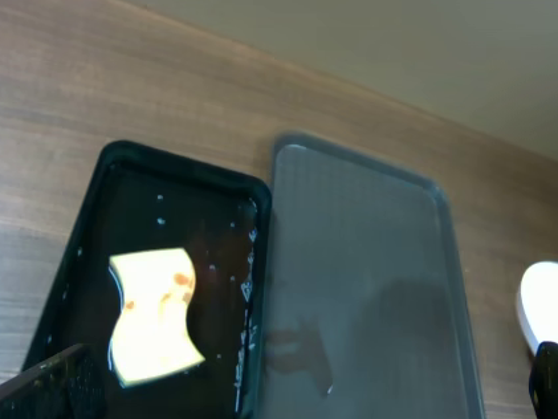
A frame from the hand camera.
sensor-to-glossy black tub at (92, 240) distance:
43.5 centimeters.
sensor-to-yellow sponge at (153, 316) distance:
39.4 centimeters.
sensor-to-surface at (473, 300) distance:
58.6 centimeters.
